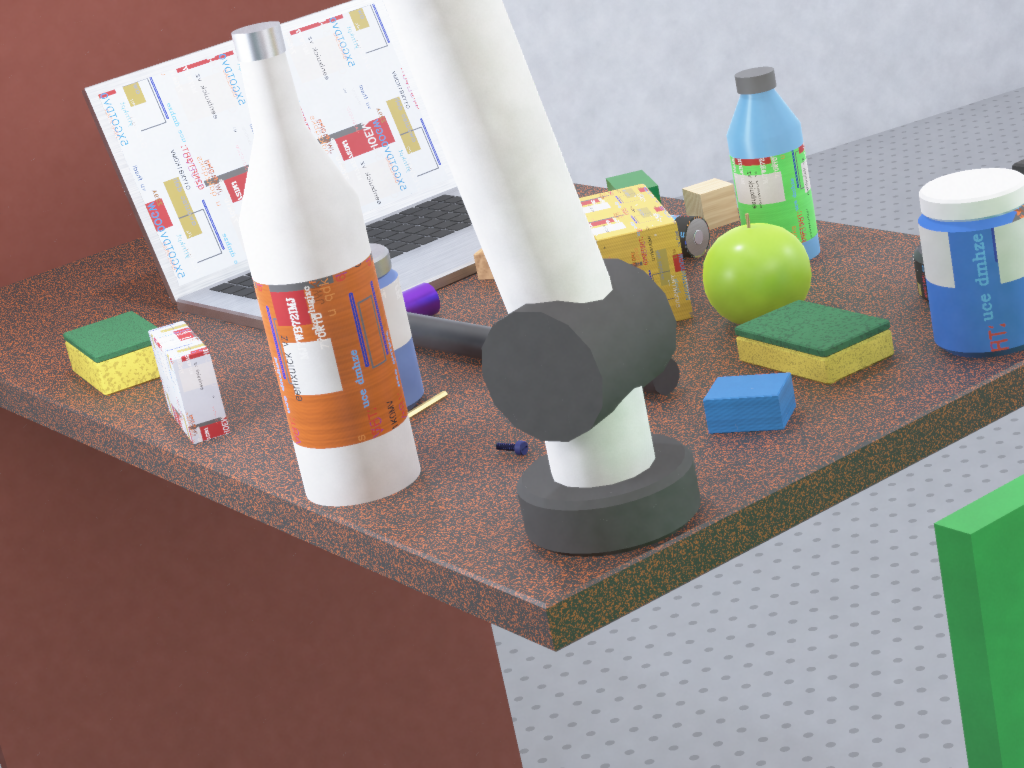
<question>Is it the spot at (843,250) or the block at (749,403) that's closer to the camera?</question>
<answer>the block at (749,403)</answer>
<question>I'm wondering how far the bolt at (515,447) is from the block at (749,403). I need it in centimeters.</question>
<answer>15 cm</answer>
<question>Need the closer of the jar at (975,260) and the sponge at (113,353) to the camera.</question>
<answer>the jar</answer>
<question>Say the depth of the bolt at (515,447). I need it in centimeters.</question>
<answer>139 cm</answer>
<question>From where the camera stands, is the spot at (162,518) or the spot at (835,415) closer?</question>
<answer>the spot at (835,415)</answer>
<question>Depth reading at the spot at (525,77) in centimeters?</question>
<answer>119 cm</answer>
